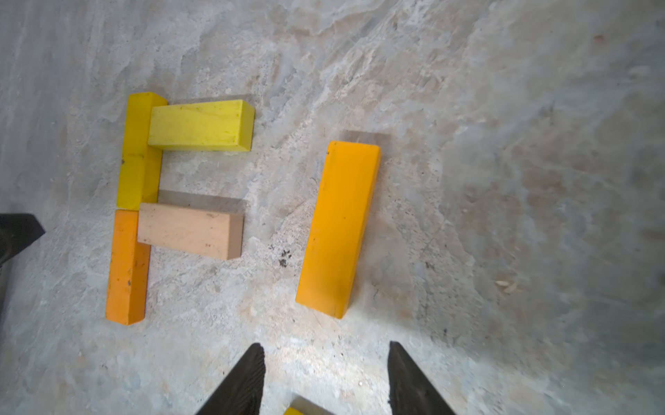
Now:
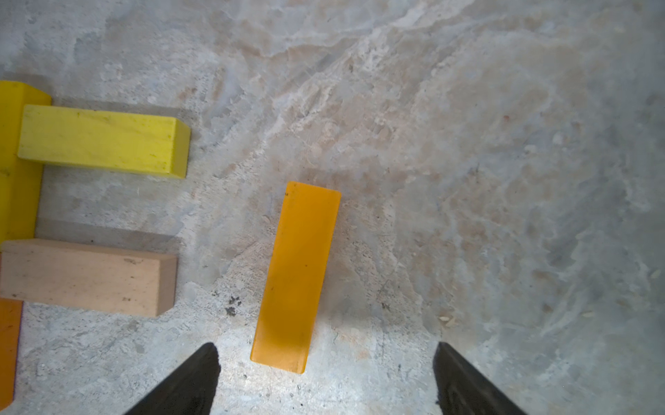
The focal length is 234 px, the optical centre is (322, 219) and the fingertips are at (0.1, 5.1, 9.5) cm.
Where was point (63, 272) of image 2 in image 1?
[170, 224]
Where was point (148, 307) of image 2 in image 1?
[222, 252]
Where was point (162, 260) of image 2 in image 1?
[232, 215]
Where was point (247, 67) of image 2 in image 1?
[299, 48]
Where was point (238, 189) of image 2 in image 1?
[290, 156]
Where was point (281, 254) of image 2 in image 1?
[322, 208]
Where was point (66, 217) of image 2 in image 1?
[175, 188]
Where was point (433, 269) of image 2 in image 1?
[488, 227]
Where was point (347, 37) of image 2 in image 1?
out of view
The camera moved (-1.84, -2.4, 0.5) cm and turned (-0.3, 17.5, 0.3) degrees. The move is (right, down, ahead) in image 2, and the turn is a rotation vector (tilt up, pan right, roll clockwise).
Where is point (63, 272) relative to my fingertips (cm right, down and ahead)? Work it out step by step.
Match in image 1: (170, 224)
Lens distortion: small
Without the rotation = (170, 224) rotated by (0.3, -17.5, -0.3) degrees = (38, 225)
Parallax in y = 225 - 272 = -47 px
Pixels from centre = 225 - 219 = 6 px
Depth = (focal length * move down - pixels from centre * move ahead) / parallax = (234 * (-2.4) - 6 * 0.5) / (-47) = (-561.6 - 3) / (-47) = -564.6 / (-47) = 12.0 cm
Right of the camera ~ -13.4 cm
Down from the camera ~ 2.5 cm
From the fingertips = (right, down, depth) - fingertips = (-13.4, 2.5, 12.0) - (0.1, 5.1, 9.5) = (-13.5, -2.6, 2.5) cm
Between the fingers? no
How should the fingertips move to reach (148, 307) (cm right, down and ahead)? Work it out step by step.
Match in image 1: (222, 252)
Lens distortion: small
Without the rotation = (222, 252) rotated by (0.3, -17.5, -0.3) degrees = (122, 258)
Parallax in y = 258 - 307 = -49 px
Pixels from centre = 258 - 219 = 39 px
Depth = (focal length * move down - pixels from centre * move ahead) / parallax = (234 * (-2.4) - 39 * 0.5) / (-49) = (-561.6 - 19.5) / (-49) = -581.1 / (-49) = 11.9 cm
Right of the camera ~ -8.8 cm
Down from the camera ~ 4.2 cm
From the fingertips = (right, down, depth) - fingertips = (-8.8, 4.2, 11.9) - (0.1, 5.1, 9.5) = (-8.9, -0.9, 2.4) cm
Between the fingers? no
